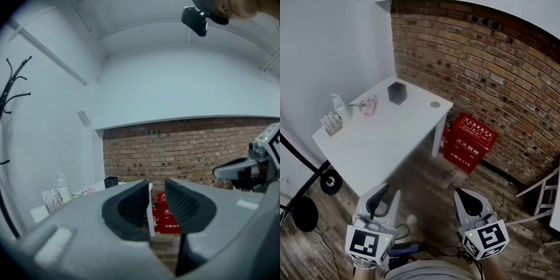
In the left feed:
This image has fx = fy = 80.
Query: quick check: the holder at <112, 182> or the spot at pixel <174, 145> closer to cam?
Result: Looking at the holder at <112, 182> and the spot at pixel <174, 145>, the camera sits closer to the holder at <112, 182>.
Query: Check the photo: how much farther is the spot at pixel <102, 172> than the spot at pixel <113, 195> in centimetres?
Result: The distance from the camera to the spot at pixel <102, 172> exceeds that to the spot at pixel <113, 195> by 105.0 centimeters.
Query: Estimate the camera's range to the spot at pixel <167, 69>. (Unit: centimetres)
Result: The camera sees the spot at pixel <167, 69> at a depth of 85.2 centimeters.
